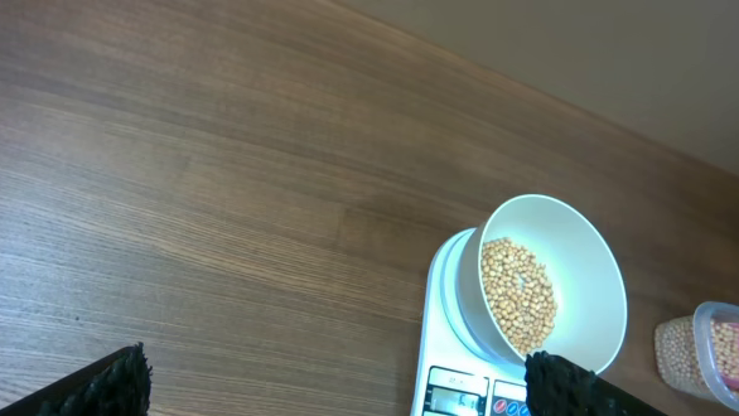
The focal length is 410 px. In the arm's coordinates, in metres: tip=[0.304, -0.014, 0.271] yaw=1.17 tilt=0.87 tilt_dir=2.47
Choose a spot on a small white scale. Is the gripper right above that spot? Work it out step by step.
Small white scale: pixel (468, 409)
Where the gripper would land: (245, 381)
Offset right in the picture ≈ 0.208 m
Offset up in the picture ≈ -0.022 m
Picture right, in the arm's axes = (cos(yaw), sin(yaw)) = (cos(1.17), sin(1.17)) = (0.390, 0.921)
Picture up, in the arm's axes = (-sin(yaw), cos(yaw)) = (-0.921, 0.390)
Move = offset right × picture right + offset up × picture up = 0.208 × (0.390, 0.921) + (-0.022) × (-0.921, 0.390) = (0.101, 0.183) m
Target = tip + move = (0.304, -0.014) + (0.101, 0.183) = (0.405, 0.169) m
Distance to move = √(0.101² + 0.183²) = 0.209 m
Lined up (within 0.02 m)? 0.209 ≥ 0.02, so no
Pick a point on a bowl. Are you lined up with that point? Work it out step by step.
Bowl: pixel (532, 219)
Where the gripper would land: (245, 381)
Offset right in the picture ≈ 0.262 m
Offset up in the picture ≈ 0.156 m
Picture right, in the arm's axes = (cos(yaw), sin(yaw)) = (cos(1.17), sin(1.17)) = (0.390, 0.921)
Picture up, in the arm's axes = (-sin(yaw), cos(yaw)) = (-0.921, 0.390)
Move = offset right × picture right + offset up × picture up = 0.262 × (0.390, 0.921) + 0.156 × (-0.921, 0.390) = (-0.041, 0.302) m
Target = tip + move = (0.304, -0.014) + (-0.041, 0.302) = (0.263, 0.288) m
Distance to move = √((-0.041)² + 0.302²) = 0.305 m
Lined up (within 0.02 m)? 0.305 ≥ 0.02, so no
